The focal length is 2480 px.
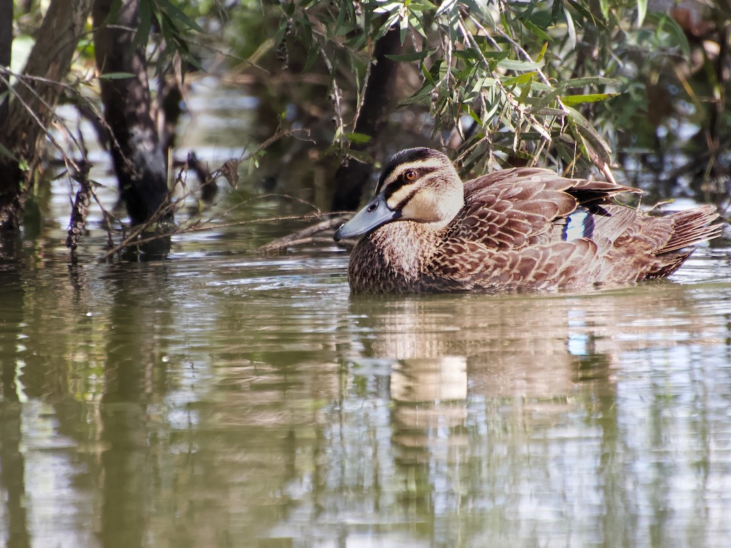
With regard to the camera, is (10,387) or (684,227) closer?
(10,387)

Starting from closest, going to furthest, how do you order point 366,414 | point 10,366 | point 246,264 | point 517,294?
1. point 366,414
2. point 10,366
3. point 517,294
4. point 246,264

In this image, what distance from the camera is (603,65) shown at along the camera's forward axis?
61.2 ft

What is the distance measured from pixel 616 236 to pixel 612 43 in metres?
4.98

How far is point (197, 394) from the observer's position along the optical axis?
9049 millimetres

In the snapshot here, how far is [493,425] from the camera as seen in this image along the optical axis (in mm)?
8053

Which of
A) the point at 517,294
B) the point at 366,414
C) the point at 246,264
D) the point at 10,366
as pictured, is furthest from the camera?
the point at 246,264

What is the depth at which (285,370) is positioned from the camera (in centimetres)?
981

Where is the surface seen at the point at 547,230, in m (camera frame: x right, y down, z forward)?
(1.04, -0.25, 14.21)

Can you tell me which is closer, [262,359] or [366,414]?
[366,414]

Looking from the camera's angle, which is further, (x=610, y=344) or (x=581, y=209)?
(x=581, y=209)

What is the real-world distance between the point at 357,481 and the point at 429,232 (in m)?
7.48

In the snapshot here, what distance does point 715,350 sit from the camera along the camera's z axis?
10205 mm

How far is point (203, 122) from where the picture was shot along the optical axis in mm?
34353

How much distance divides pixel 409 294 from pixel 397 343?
3.16m

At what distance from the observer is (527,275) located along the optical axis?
13.9 metres

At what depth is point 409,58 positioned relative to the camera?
1346 centimetres

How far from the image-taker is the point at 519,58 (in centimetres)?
1522

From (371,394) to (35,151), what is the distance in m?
9.87

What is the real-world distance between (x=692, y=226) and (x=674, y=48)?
857 centimetres

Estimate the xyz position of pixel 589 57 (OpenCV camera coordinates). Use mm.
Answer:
(1731, -1670, 19181)

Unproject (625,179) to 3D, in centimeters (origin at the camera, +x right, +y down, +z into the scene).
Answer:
(244, -89, 2335)

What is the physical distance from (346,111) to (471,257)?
1247 centimetres
